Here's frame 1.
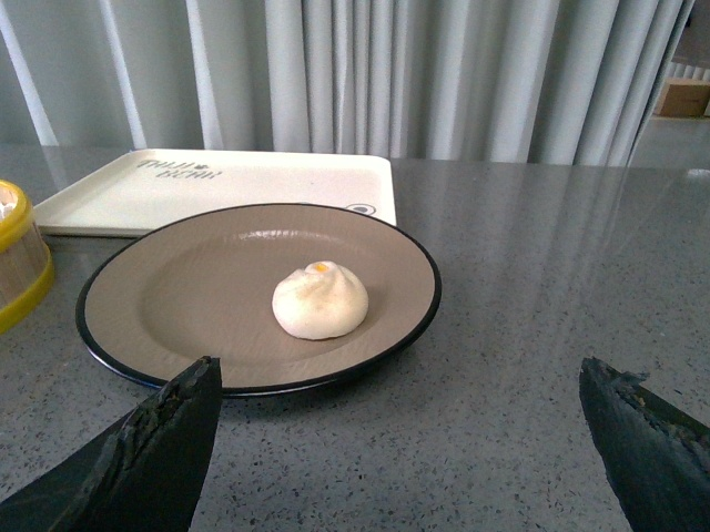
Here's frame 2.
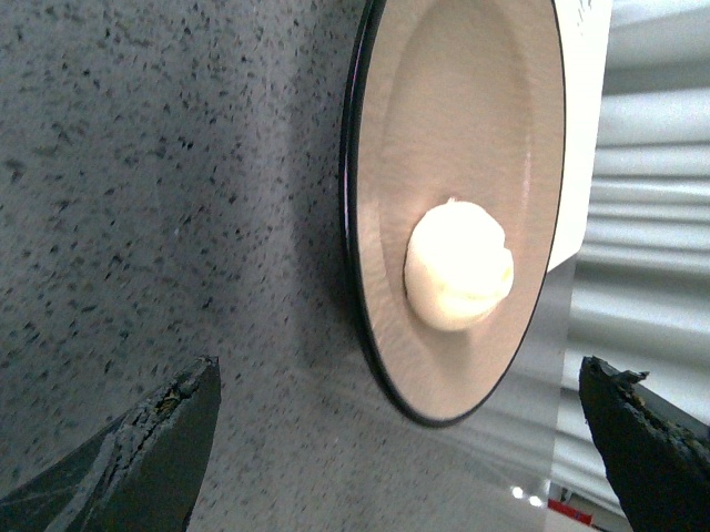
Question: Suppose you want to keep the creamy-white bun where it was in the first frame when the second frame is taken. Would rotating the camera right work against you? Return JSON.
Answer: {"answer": "no"}

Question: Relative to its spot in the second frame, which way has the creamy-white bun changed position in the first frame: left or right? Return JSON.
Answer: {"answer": "left"}

